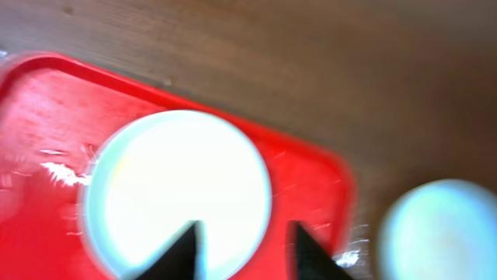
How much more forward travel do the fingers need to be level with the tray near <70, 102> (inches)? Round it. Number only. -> 8
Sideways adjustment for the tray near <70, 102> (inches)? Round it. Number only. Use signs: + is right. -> -8
